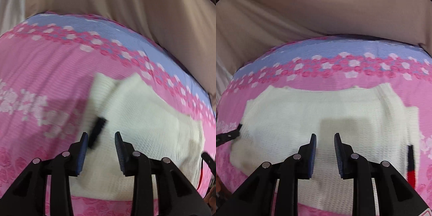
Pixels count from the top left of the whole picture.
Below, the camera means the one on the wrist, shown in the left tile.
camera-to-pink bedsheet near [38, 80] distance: 17.1cm
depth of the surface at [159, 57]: 36.6cm
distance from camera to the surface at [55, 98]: 17.3cm
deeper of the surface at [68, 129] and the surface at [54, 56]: the surface at [54, 56]
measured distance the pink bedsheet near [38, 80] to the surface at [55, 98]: 6.1cm
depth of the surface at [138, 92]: 21.2cm
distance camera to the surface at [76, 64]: 21.6cm
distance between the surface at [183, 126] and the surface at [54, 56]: 38.6cm
